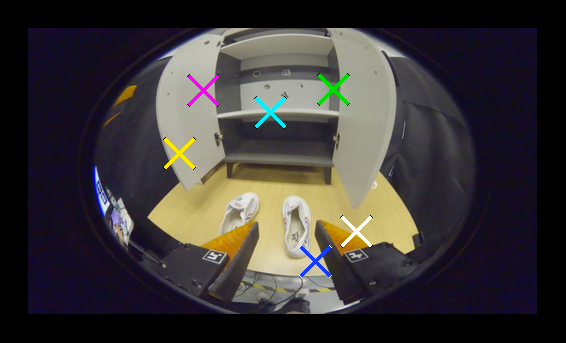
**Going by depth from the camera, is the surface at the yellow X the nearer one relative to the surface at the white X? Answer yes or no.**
yes

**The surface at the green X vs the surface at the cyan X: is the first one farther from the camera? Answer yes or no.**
yes

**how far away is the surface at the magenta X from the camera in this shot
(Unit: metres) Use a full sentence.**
The z-distance from the camera to the surface at the magenta X is 0.251 m.

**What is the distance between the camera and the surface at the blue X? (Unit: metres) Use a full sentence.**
The depth of the surface at the blue X is 0.248 m.

